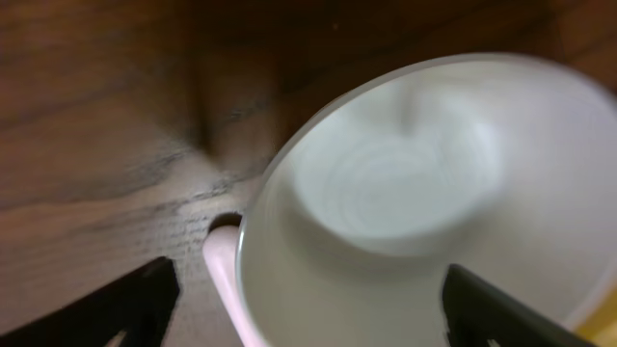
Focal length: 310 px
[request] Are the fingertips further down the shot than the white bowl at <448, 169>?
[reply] yes
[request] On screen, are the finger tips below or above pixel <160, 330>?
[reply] above
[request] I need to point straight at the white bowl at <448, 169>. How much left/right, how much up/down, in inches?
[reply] right by 2.4, up by 0.7
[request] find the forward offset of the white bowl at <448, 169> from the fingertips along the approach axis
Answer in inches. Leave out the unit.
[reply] 2.0
